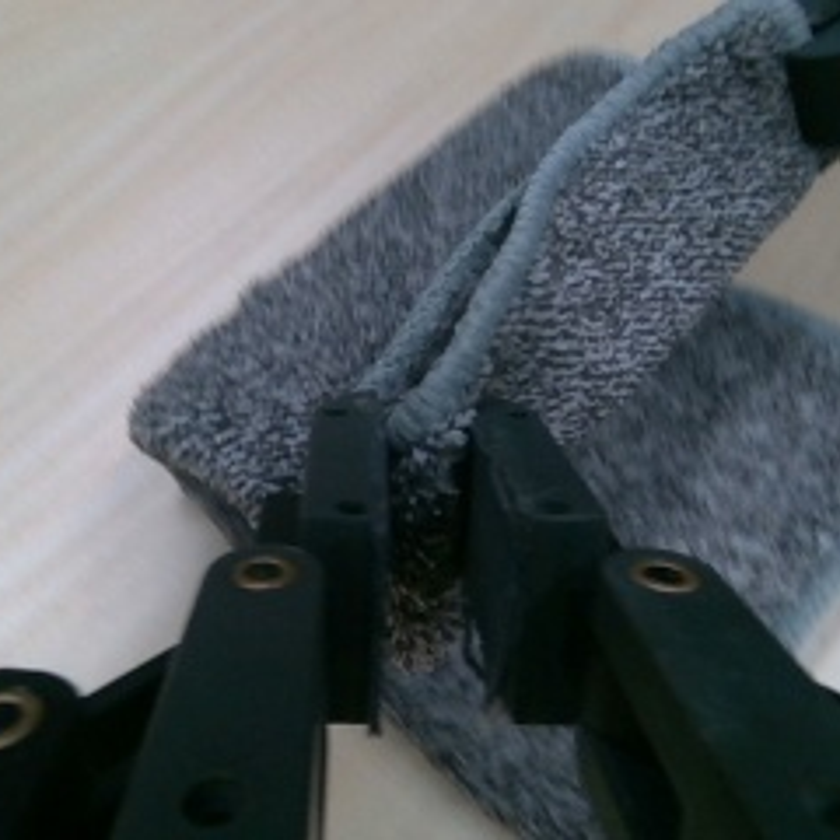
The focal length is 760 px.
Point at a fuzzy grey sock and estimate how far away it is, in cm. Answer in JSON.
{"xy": [519, 278], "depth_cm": 10.7}
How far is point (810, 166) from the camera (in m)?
0.141
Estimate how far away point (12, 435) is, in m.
0.183
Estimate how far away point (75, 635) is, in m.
0.160
